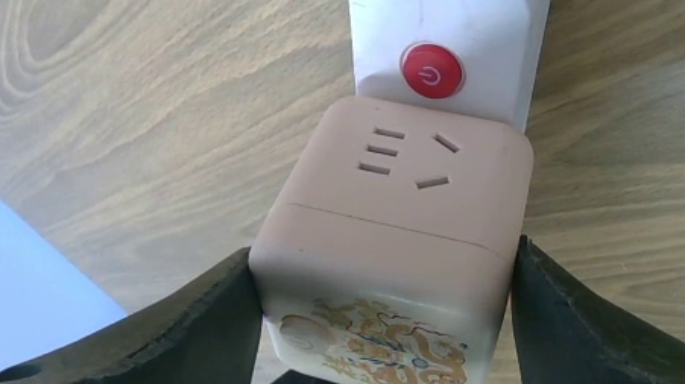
In OpenGL-style texture coordinates with v = 0 at the bottom of the image, which has the greater v, the beige cube adapter or the plug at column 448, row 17?
The plug
With pixel x increasing to the right, is the image centre's x minus the plug's x-coordinate negative or positive?
Negative
With pixel columns counted from the left edge, is the centre column minus the plug's column positive or negative?
Negative
